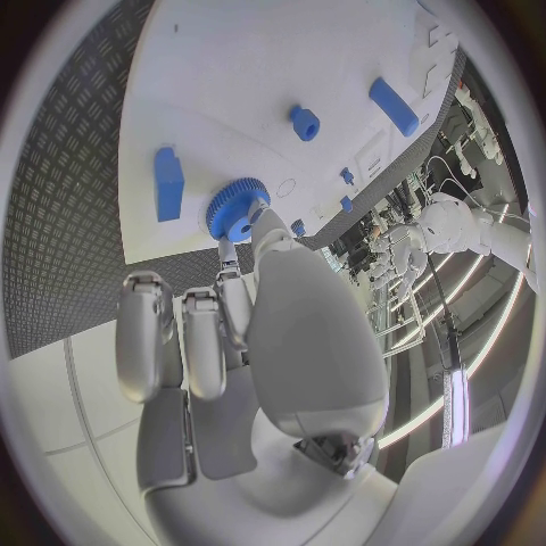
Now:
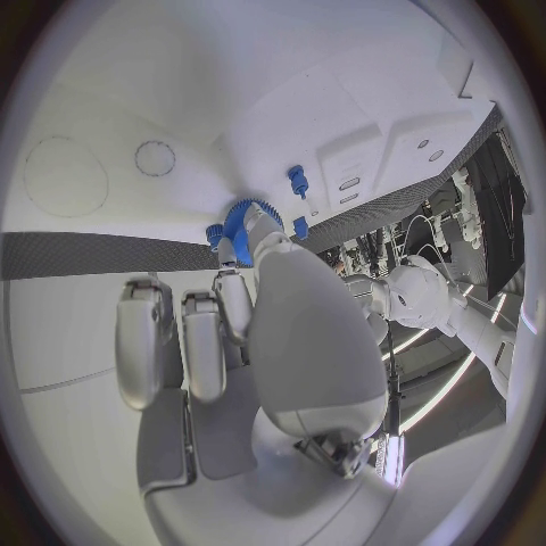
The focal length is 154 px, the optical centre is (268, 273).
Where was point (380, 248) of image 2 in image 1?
[409, 198]
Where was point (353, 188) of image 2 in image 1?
[376, 165]
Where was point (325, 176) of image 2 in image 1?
[360, 167]
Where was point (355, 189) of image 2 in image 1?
[378, 165]
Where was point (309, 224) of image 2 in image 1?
[351, 199]
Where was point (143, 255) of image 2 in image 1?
[243, 260]
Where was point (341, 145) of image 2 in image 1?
[366, 148]
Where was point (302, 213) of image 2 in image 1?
[346, 193]
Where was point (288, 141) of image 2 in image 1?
[342, 159]
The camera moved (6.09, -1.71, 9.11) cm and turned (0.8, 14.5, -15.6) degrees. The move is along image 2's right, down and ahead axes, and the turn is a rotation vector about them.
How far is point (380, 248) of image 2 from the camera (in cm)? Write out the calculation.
Match in image 1: (409, 198)
Lens distortion: too large to triangulate
Estimated depth: about 63.8 cm
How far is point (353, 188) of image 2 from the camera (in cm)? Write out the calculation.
Match in image 1: (376, 165)
Lens distortion: too large to triangulate
Estimated depth: about 15.1 cm
